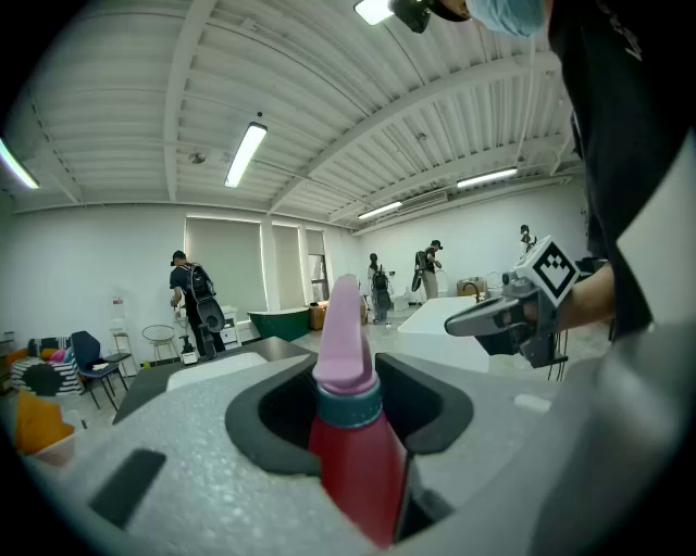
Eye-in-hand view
Input: What's the z-distance of the spot at pixel <389, 134> from the camera?
Output: about 180 cm
Input: Please compute the straight-line distance between the spot at pixel <277, 219> and the spot at pixel <389, 134>.
Output: about 298 cm
Input: I want to know how far the spot at pixel <252, 241> is from the camera.
Output: about 328 cm
